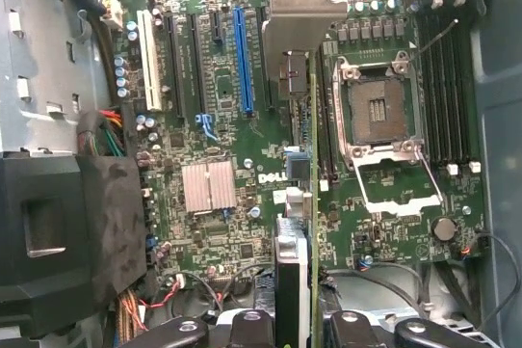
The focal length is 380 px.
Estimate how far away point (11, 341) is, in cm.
20.9
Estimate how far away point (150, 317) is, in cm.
32.3
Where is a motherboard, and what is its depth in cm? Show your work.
Pixel: (223, 150)
Edge pixels: (132, 128), (473, 97)
Span in the image = sqrt((473 - 132)**2 + (128 - 97)**2) = 342 px
Actual span ~ 30.8 cm
Distance from the camera = focal length * actual span / span in the image = 380 * 30.8 / 342 = 34.2 cm
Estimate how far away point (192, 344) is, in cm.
9.2
